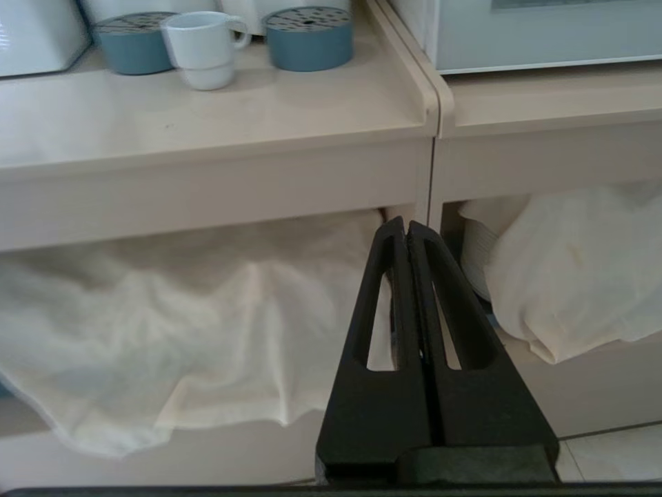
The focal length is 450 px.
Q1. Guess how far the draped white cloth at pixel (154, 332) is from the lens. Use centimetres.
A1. 78

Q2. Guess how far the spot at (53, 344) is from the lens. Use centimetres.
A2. 78

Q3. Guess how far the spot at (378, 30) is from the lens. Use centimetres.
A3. 65

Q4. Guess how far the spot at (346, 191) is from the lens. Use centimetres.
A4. 52

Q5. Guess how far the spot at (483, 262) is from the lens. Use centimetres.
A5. 81

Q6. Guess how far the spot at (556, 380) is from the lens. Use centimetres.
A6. 86

